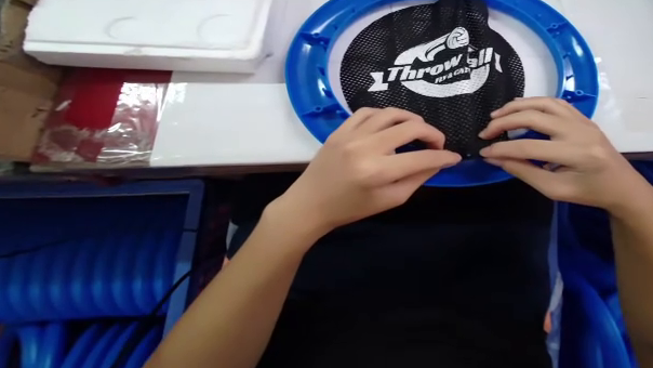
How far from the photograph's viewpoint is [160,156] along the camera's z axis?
354mm

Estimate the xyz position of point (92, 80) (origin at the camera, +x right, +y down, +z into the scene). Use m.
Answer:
(-0.214, -0.133, 0.372)

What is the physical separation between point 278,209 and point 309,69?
16.0 cm

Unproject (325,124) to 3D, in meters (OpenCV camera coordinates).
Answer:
(-0.001, -0.068, 0.316)

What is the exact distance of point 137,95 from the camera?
0.363 m

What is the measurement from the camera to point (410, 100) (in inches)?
12.12

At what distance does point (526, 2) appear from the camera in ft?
0.898

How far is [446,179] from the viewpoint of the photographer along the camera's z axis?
0.941 ft

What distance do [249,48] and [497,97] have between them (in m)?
0.228

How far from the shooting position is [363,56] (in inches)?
12.63

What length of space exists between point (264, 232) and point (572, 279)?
0.560 metres

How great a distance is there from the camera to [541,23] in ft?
0.893

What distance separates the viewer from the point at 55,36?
0.324 metres

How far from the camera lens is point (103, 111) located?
1.206 feet

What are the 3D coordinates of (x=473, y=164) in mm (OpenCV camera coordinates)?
(120, -18, 279)
